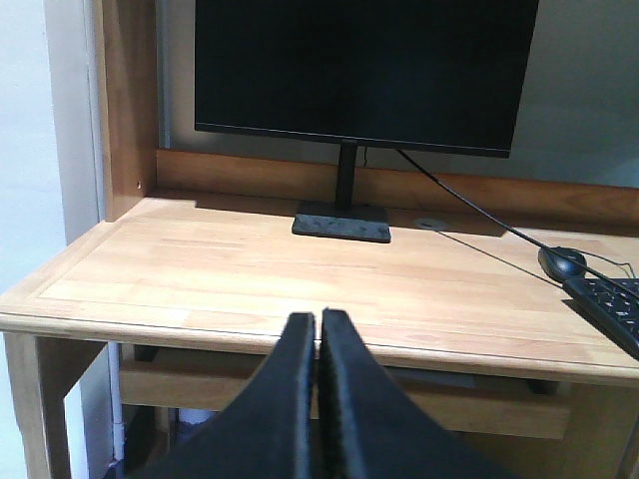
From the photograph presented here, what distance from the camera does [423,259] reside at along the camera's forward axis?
2.605ft

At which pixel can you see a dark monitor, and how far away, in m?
(364, 70), 0.825 m

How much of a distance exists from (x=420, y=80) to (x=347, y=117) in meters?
0.13

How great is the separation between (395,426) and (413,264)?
0.71 meters

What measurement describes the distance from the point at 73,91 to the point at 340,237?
49.4 centimetres

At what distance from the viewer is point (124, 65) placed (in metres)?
0.80

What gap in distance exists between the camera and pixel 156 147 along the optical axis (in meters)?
1.01

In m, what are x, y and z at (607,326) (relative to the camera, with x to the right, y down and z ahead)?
(0.351, 0.128, 0.615)

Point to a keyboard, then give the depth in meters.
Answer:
(609, 304), 0.639 meters

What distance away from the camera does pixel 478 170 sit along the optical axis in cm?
107.3

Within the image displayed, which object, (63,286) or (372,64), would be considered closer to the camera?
(63,286)

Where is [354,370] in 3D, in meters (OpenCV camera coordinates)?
(0.006, 0.026, 0.088)

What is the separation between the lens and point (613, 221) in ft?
3.48

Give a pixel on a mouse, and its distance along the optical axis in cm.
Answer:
[561, 261], 76.8 cm

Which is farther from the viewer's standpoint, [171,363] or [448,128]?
[448,128]

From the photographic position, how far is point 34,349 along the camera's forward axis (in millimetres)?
575

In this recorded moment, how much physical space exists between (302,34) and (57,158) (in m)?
0.44

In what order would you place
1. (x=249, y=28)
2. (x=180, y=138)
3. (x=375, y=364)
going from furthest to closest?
(x=180, y=138)
(x=249, y=28)
(x=375, y=364)

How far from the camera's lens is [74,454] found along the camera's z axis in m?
1.00

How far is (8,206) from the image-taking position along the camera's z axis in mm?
815
